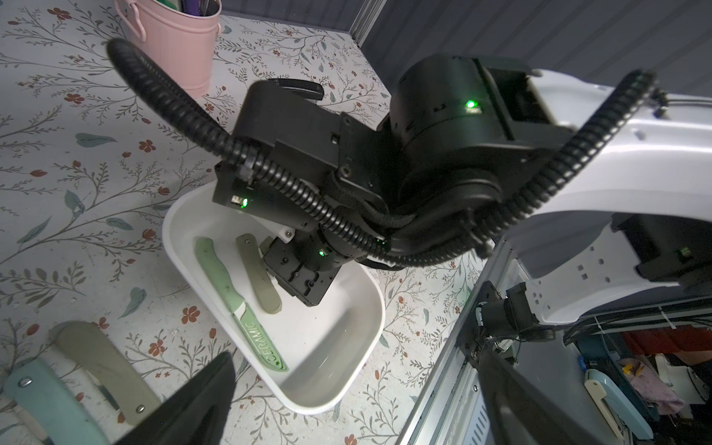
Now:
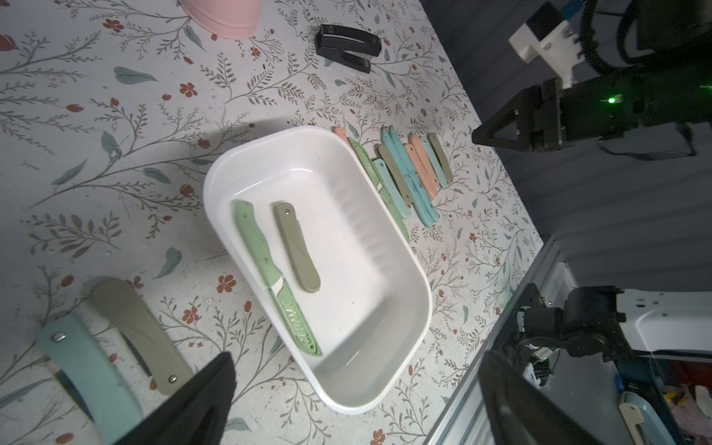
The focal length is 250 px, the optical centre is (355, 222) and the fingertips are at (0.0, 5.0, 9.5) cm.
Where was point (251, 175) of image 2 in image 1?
[210, 213]
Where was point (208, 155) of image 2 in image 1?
[168, 201]
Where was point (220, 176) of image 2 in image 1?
[178, 217]
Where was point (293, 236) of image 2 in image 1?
[252, 264]
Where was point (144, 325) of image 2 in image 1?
[111, 361]
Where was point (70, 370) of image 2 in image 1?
[38, 412]
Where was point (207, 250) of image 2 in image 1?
[170, 285]
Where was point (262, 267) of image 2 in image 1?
[224, 295]
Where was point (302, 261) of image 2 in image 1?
[262, 285]
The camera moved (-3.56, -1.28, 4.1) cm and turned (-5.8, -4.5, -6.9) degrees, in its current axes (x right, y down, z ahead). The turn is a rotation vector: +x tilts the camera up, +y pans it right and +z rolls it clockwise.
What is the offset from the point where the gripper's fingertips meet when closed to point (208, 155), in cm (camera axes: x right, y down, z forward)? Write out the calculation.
Match in image 1: (168, 201)
Lens distortion: small
Corrected for the turn = (168, 201) rotated by (5.8, 4.5, 6.9) degrees = (199, 157)
Disparity in x = 199 - 208 = -9 px, too small to triangulate
Depth by eye ~ 26.6 cm
Right of the camera ~ -15.7 cm
Down from the camera ~ -6.7 cm
Offset = (right, down, depth) - fingertips = (-15.7, -6.7, 26.6) - (0.0, 5.0, 9.5) = (-15.7, -11.7, 17.1) cm
Would the fingertips close on that exact spot? no
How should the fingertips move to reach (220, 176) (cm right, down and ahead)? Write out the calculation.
Match in image 1: (178, 217)
Lens distortion: small
Corrected for the turn = (178, 217) rotated by (5.8, 4.5, 6.9) degrees = (207, 173)
Disparity in x = 207 - 220 = -13 px
Pixels from centre = 207 - 355 = -148 px
Depth = (focal length * move right - pixels from centre * move ahead) / disparity = (250 * (-3.56) - (-148) * 4.1) / (-13) = (-890 - (-606.8)) / (-13) = -283.2 / (-13) = 21.8 cm
Right of the camera ~ -11.8 cm
Down from the camera ~ -3.8 cm
Offset = (right, down, depth) - fingertips = (-11.8, -3.8, 21.8) - (0.0, 5.0, 9.5) = (-11.8, -8.8, 12.3) cm
Would the fingertips close on that exact spot? no
